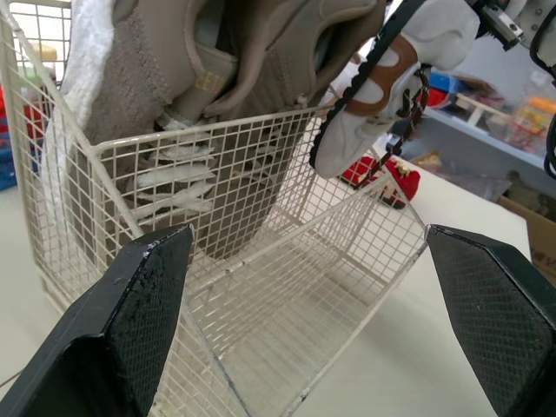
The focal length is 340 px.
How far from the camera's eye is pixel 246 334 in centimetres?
31.7

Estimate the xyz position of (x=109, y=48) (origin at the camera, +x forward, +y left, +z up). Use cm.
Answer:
(16.3, 8.3, 7.7)

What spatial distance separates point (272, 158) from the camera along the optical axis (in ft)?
0.98

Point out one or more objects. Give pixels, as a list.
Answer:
- basket (261, 287)

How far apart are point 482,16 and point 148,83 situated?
236 mm

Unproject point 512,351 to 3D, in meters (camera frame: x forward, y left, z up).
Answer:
(0.065, -0.044, -0.028)

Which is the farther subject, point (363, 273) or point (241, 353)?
point (363, 273)

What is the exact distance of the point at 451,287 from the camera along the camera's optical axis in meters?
0.09

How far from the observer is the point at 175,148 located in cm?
20.1

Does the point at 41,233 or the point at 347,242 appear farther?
the point at 347,242

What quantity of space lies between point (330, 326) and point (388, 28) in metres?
0.27

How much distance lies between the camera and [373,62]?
0.24 meters

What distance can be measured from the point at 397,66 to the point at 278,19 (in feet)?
0.30

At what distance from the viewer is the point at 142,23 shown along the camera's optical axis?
0.16 m

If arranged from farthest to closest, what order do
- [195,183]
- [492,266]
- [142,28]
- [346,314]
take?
1. [346,314]
2. [195,183]
3. [142,28]
4. [492,266]

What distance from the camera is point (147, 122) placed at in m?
0.18

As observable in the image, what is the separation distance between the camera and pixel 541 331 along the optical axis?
5.9cm

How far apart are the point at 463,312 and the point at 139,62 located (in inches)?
6.60
